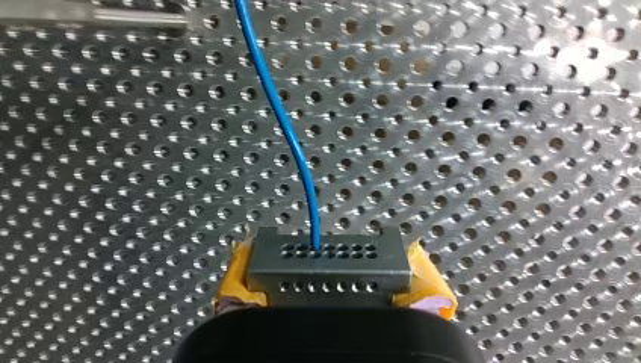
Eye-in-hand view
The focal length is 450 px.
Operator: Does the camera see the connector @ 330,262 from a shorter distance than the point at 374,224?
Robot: yes
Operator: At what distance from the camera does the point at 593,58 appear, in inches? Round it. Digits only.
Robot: 10
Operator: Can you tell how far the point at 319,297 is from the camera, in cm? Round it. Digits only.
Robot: 13
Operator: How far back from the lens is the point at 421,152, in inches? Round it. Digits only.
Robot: 11
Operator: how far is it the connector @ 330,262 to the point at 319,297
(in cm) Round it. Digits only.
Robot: 1
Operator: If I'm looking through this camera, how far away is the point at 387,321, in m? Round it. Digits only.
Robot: 0.09
